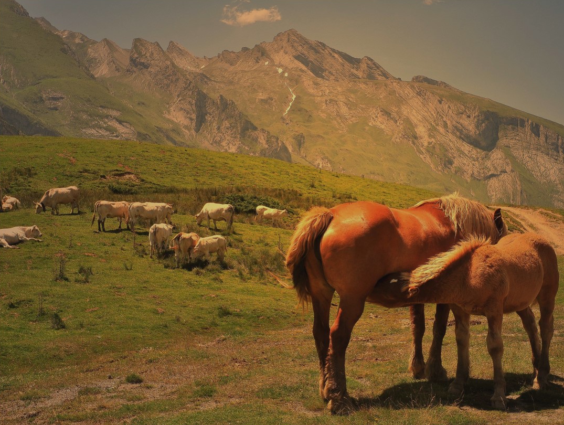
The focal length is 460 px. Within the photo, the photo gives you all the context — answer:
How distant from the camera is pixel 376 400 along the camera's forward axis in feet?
25.5

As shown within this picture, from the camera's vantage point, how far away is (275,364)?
37.2 ft

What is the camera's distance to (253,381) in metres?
9.79

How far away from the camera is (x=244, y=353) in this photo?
12997 mm

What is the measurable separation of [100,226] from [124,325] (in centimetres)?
1240

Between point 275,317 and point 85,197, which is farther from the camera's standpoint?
point 85,197

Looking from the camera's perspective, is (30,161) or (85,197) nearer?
(85,197)

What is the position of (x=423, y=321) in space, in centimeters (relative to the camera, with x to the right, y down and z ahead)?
(291, 225, 939)

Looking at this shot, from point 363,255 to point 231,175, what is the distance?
4517 centimetres

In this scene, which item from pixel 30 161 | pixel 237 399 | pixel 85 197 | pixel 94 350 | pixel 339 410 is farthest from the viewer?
pixel 30 161

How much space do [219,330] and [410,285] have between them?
10153 millimetres

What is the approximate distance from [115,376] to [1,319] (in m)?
5.77

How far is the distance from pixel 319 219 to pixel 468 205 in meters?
3.15

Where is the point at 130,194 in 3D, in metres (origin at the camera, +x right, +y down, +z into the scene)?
(-12.96, -1.54, 39.26)

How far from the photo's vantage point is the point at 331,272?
766 cm

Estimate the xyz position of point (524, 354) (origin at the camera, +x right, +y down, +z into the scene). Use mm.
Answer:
(5354, 3129, 10061)

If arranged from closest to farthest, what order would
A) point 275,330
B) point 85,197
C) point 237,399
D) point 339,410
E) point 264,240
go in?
point 339,410 → point 237,399 → point 275,330 → point 264,240 → point 85,197

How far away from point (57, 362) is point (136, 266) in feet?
26.8

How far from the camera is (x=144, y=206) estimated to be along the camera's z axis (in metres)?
26.5

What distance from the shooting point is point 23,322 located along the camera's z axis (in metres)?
14.7

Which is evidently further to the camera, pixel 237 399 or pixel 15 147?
pixel 15 147

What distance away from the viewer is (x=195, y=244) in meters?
22.9

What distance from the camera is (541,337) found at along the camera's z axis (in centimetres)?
860
